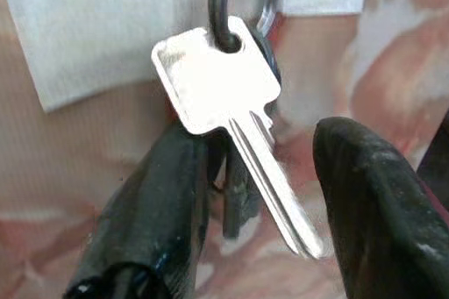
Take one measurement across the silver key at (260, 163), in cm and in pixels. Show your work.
Actual size ≈ 6.3 cm
Edge pixels: (193, 29), (307, 256)
Size in the image = √((307 - 193)² + (256 - 29)²) = 254 px
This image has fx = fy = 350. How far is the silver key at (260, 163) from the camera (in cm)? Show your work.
Distance = focal length × actual size / size in the image = 350 × 6.3 / 254 = 8.7 cm
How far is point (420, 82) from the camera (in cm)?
17.1
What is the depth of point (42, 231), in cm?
10.1
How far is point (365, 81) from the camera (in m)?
0.146
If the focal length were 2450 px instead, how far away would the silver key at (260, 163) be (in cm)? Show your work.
Distance = focal length × actual size / size in the image = 2450 × 6.3 / 254 = 60.8 cm
